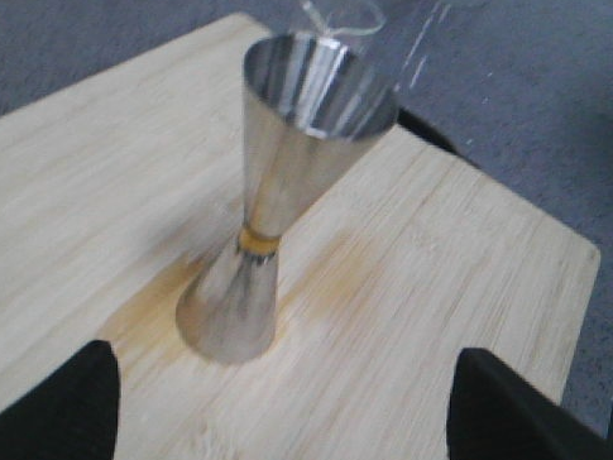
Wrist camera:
Q1. Range to the spot at (159, 3)? Measure in cm.
A1. I'd estimate 43.6 centimetres.

Q2. Range to the spot at (207, 284)? Measure in cm.
A2. I'd estimate 24.1 centimetres.

Q3. Range to the spot at (570, 51)? Measure in cm.
A3. I'd estimate 62.6 centimetres.

Q4. Range to the spot at (595, 164)? Measure in cm.
A4. I'd estimate 48.7 centimetres.

Q5. Range to the spot at (491, 420)? Measure in cm.
A5. I'd estimate 9.9 centimetres.

Q6. Range to the spot at (77, 158)? Measure in cm.
A6. I'd estimate 28.7 centimetres.

